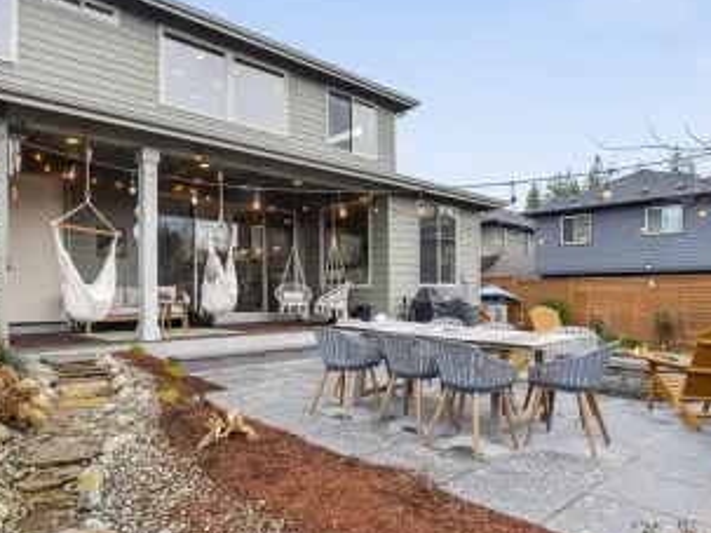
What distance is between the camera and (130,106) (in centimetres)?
788

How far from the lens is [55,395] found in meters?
4.52

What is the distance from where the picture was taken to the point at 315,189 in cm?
1029

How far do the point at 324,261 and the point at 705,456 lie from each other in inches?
302

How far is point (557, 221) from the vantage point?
1972 cm

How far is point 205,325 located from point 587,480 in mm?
7503

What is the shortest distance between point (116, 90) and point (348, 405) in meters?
5.75

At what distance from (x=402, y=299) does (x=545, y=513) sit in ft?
23.6

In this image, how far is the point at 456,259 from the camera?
11634 mm

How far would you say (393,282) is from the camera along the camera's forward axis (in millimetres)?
10024

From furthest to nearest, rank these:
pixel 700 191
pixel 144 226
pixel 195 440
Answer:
1. pixel 144 226
2. pixel 195 440
3. pixel 700 191

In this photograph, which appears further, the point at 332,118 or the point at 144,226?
the point at 332,118

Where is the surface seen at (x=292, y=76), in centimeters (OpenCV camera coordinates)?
(-121, -339, 1006)

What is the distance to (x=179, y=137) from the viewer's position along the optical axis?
6.77 metres

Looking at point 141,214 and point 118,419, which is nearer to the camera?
point 118,419

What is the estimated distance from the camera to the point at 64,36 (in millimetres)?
7336

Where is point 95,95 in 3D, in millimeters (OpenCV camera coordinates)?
(-3662, -2363, 7564)

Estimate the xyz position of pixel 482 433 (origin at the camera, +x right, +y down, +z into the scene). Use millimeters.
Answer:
(1002, 1369, 4519)

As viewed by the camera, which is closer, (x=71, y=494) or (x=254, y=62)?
(x=71, y=494)

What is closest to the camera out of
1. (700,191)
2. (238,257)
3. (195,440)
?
(700,191)

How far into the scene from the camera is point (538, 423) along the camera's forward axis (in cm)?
481

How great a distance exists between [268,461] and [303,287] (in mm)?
6939

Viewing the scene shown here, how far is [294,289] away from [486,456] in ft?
22.6
